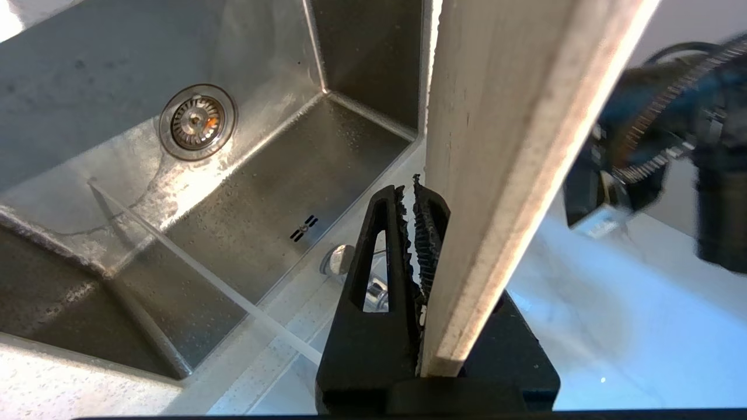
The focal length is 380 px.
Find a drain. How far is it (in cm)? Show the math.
Location: (198, 115)
Edge pixels: (165, 148), (228, 96)
Span in the image = √((228 − 165)² + (148 − 96)²) = 82 px
True span ≈ 11.6 cm
Distance = focal length × true span / span in the image = 380 × 11.6 / 82 = 53.8 cm
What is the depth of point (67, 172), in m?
0.431
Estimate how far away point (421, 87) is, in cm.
56.5
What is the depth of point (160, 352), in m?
0.473
